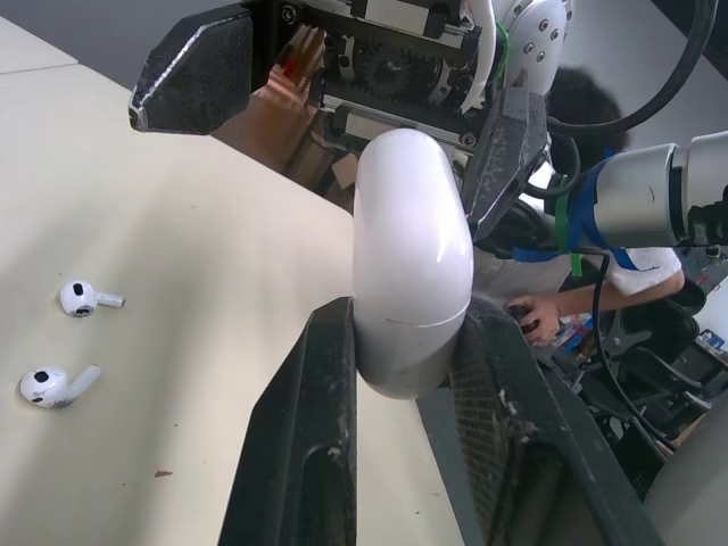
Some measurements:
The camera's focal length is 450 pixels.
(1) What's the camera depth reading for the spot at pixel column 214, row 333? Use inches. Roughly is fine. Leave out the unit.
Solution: 10
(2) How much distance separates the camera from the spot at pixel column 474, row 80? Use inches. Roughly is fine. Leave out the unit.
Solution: 5
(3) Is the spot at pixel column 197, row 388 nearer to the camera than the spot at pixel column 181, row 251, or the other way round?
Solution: spot at pixel column 197, row 388
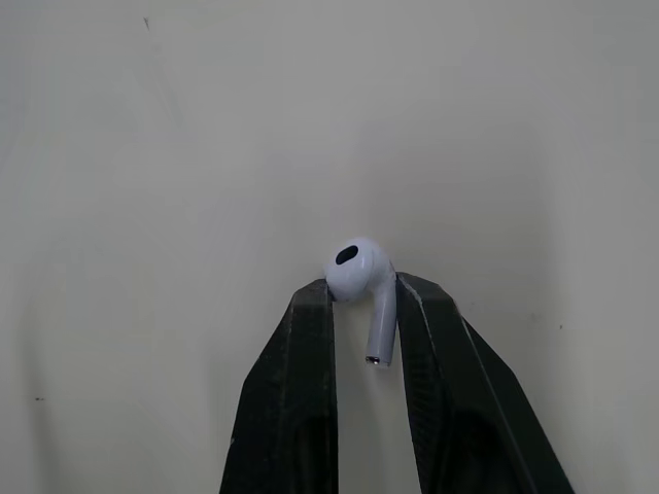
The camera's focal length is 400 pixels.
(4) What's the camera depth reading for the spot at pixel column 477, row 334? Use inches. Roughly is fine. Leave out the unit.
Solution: 3
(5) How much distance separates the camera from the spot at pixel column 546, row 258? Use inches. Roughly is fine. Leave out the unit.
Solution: 4
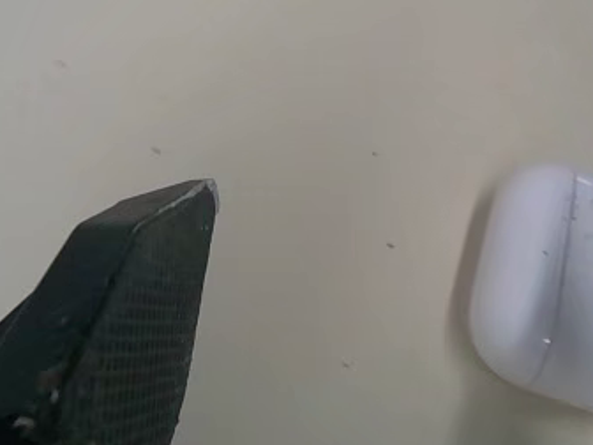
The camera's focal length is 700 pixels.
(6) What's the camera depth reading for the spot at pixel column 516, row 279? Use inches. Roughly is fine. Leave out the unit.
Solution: 5
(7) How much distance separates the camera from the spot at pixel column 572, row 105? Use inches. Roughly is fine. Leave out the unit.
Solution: 7
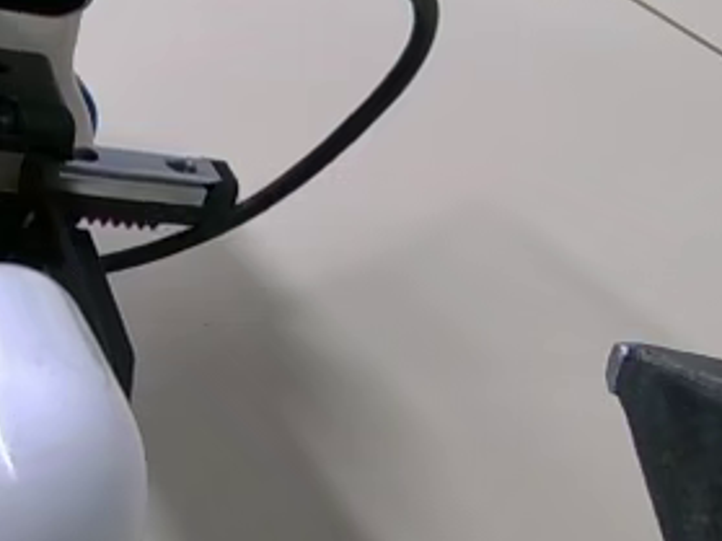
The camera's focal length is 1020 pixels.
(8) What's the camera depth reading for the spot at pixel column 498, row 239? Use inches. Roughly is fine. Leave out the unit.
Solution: 12
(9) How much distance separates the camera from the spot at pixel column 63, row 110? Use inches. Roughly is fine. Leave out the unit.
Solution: 7
